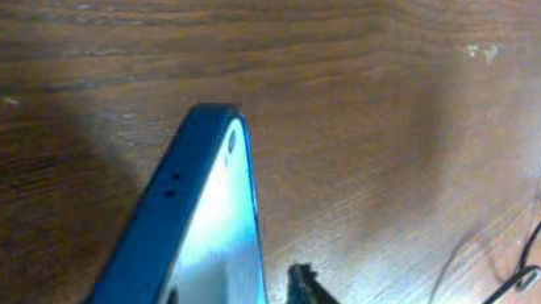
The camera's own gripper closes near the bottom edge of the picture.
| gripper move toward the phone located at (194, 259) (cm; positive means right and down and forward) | [-0.3, -2.5, -1.7] |
